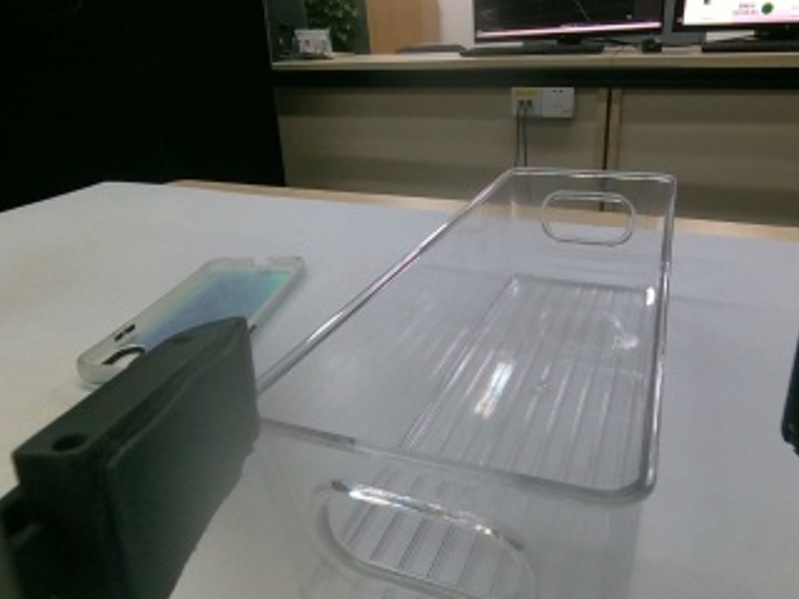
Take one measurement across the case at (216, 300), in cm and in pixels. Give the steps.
Actual size ~ 13.7 cm
Edges: (85, 349), (303, 268)
Apparent size = sqrt((303 - 85)**2 + (349 - 268)**2) = 233 px
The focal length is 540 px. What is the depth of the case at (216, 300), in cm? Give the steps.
Distance from the camera = focal length * actual size / apparent size = 540 * 13.7 / 233 = 31.8 cm
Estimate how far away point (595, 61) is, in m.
1.38
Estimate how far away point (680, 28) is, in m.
1.58
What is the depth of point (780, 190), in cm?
141.0
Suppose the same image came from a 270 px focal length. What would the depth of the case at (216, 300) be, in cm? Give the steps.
Distance from the camera = focal length * actual size / apparent size = 270 * 13.7 / 233 = 15.9 cm
